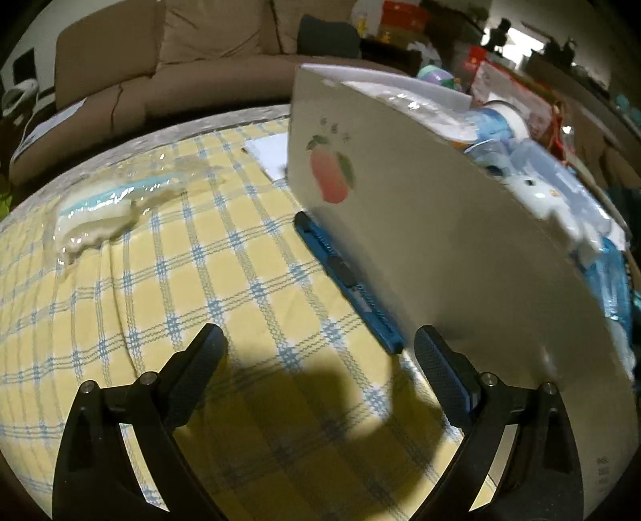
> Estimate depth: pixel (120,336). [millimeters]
108 millimeters
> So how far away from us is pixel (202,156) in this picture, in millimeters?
229 millimeters
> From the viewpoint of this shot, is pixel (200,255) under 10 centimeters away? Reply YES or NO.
NO
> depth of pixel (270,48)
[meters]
0.904 meters
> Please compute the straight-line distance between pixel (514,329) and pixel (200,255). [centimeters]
17.8 centimeters
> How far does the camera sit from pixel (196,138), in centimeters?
25.4 centimeters
